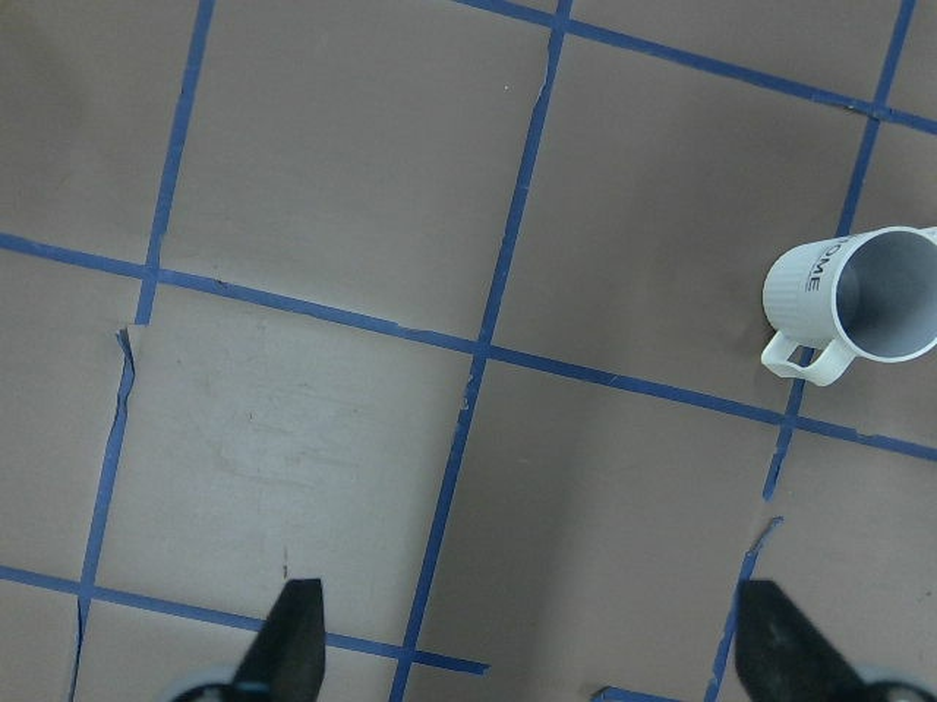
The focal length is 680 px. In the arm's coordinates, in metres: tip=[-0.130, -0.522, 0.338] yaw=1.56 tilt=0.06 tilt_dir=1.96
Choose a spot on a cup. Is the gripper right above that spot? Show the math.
Cup: at (857, 300)
Spot straight below the gripper: (462, 394)
Gap right in the image ~ 0.294 m
Gap up in the image ~ 0.064 m
Image right, in the arm's axes = (cos(yaw), sin(yaw)) = (cos(1.56), sin(1.56)) = (0.011, 1.000)
Image up, in the arm's axes = (-sin(yaw), cos(yaw)) = (-1.000, 0.011)
Move = gap right * image right + gap up * image up = 0.294 * (0.011, 1.000) + 0.064 * (-1.000, 0.011) = (-0.061, 0.295) m
New position = tip + move = (-0.130, -0.522) + (-0.061, 0.295) = (-0.191, -0.227) m
Length of the move = sqrt((-0.061)**2 + 0.295**2) = 0.301 m
Lined up (within 0.02 m)? 0.301 >= 0.02, so no
